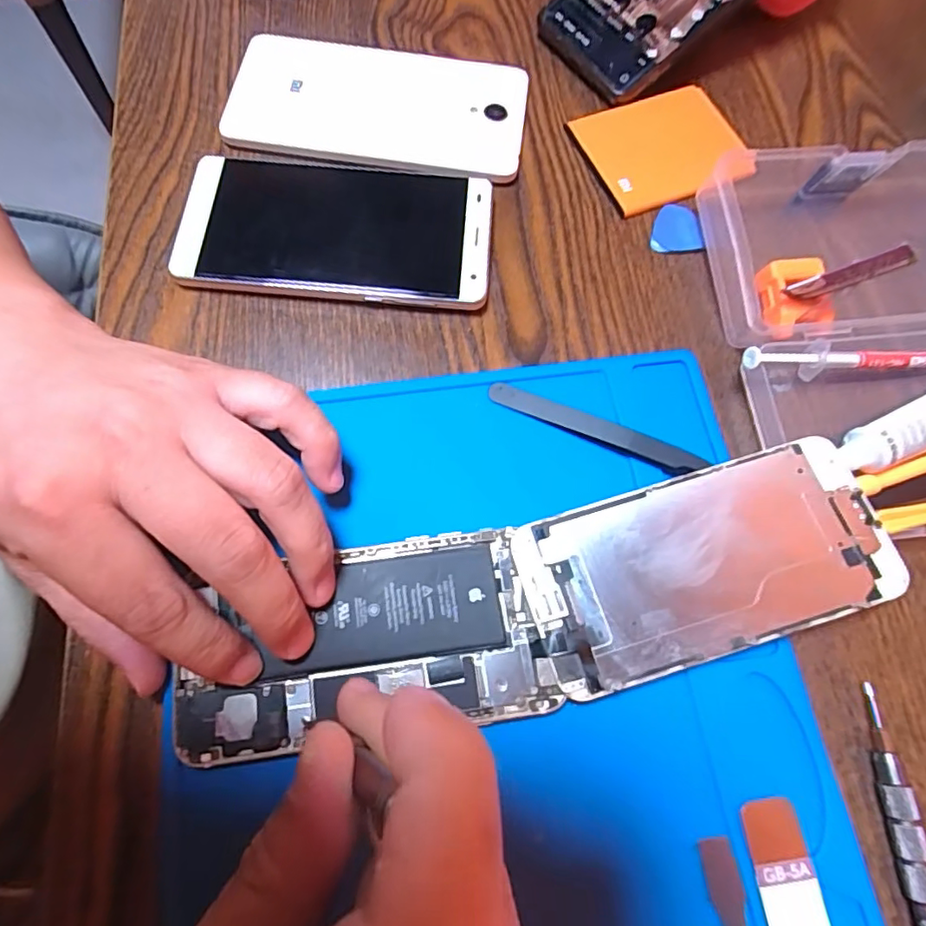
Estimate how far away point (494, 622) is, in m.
0.20
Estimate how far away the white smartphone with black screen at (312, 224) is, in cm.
25.8
